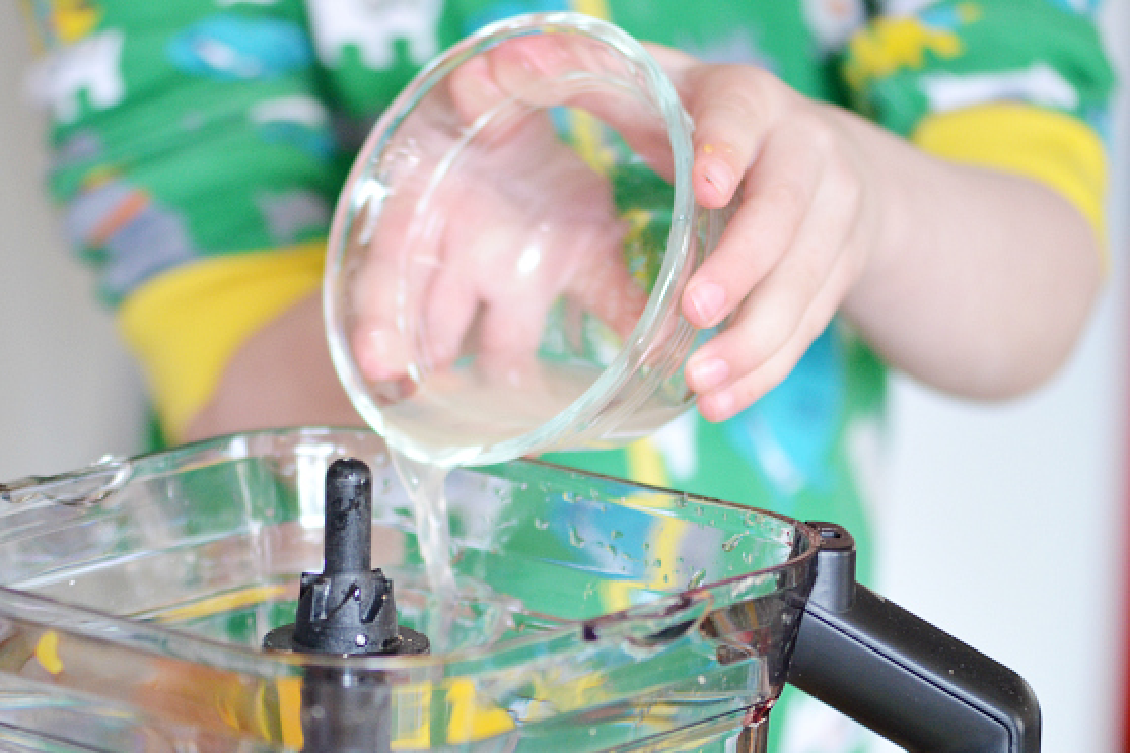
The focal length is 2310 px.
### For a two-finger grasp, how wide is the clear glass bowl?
Roughly 10.8 centimetres

